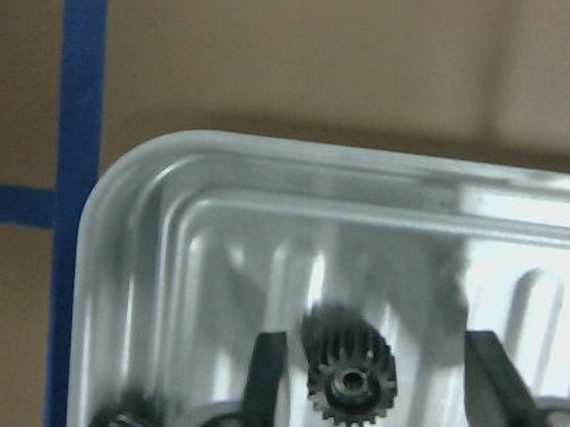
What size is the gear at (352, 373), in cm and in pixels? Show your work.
True size: about 2.3 cm
Endpoints: (352, 325), (352, 424)
Size in the image = 424 - 325 = 99 px
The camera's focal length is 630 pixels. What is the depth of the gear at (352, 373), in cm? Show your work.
Distance from the camera = focal length * true size / size in the image = 630 * 2.3 / 99 = 14.6 cm
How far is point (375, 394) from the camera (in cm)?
15.1
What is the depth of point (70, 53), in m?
0.146
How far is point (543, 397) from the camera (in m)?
0.161
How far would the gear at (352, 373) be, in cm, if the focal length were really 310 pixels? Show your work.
Distance from the camera = focal length * true size / size in the image = 310 * 2.3 / 99 = 7.2 cm
